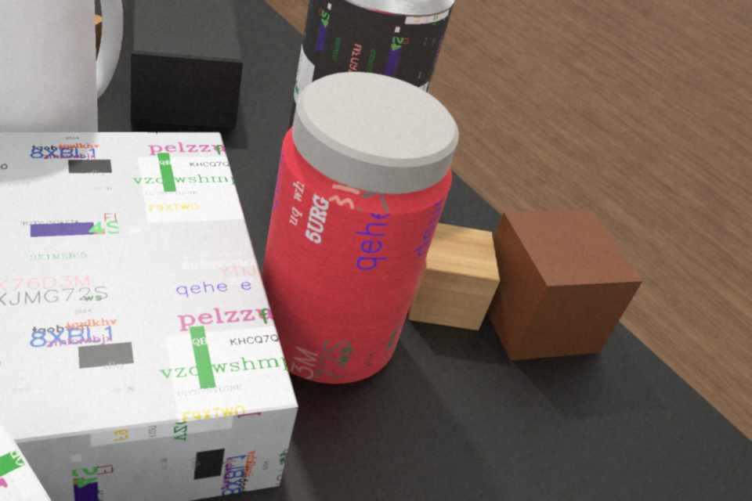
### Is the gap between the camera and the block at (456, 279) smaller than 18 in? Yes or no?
Yes

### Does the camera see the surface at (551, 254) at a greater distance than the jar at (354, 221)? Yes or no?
Yes

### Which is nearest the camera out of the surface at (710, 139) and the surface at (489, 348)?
The surface at (489, 348)

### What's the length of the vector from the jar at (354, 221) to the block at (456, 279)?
3.8 in

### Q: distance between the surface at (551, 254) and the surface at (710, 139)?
79.0 in

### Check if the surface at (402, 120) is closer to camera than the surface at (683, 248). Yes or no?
Yes

